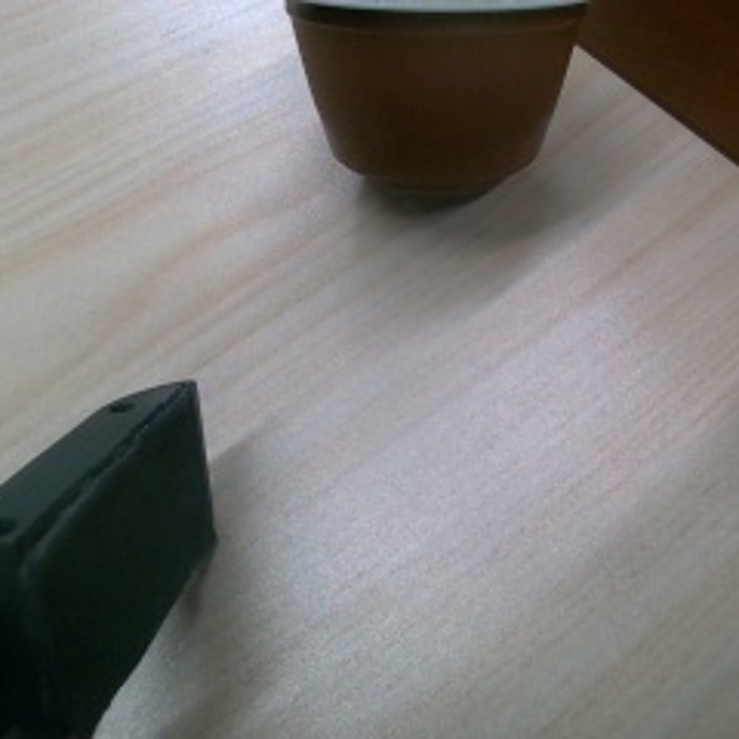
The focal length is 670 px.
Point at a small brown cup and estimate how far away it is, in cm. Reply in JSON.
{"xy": [441, 84], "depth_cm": 9.8}
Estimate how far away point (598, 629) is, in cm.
9.5
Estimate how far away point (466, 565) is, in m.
0.099
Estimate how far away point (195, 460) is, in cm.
8.3
